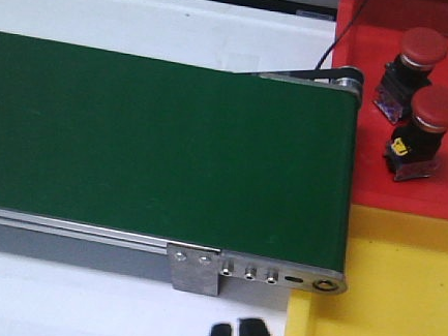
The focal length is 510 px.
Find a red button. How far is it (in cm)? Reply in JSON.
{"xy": [424, 46], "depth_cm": 40.4}
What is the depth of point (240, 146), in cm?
35.5
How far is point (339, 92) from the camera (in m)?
0.383
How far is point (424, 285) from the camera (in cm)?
38.3
